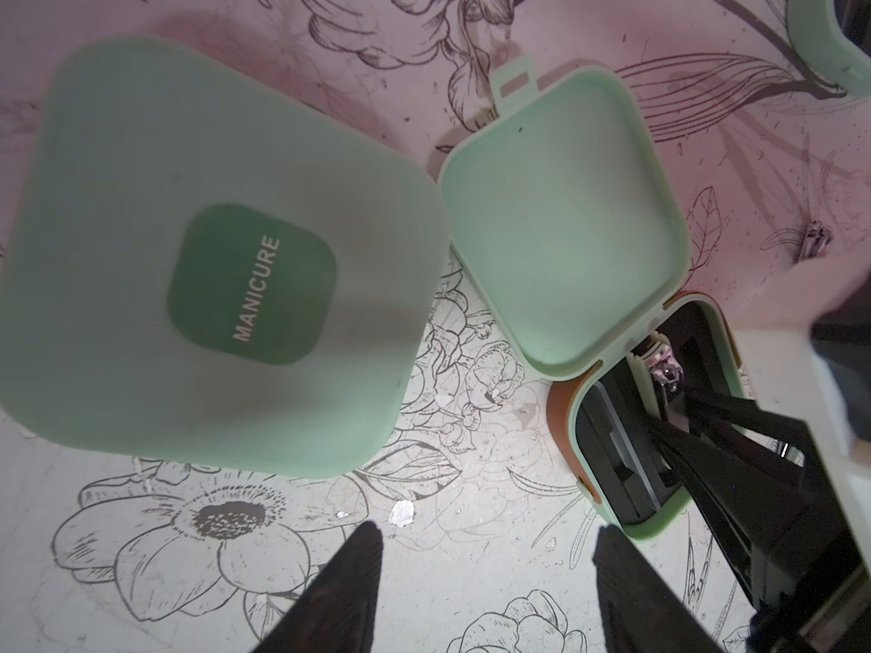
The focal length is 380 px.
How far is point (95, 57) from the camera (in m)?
0.092
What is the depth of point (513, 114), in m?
0.161
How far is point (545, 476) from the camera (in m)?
0.199
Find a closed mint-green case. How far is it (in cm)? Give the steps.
Location: (221, 263)
Edges: (174, 458), (267, 88)
Apparent size = sqrt((267 - 174)^2 + (458 - 88)^2) = 382 px
True size: about 10.4 cm
Depth = focal length * true size / apparent size = 380 * 10.4 / 382 = 10.3 cm
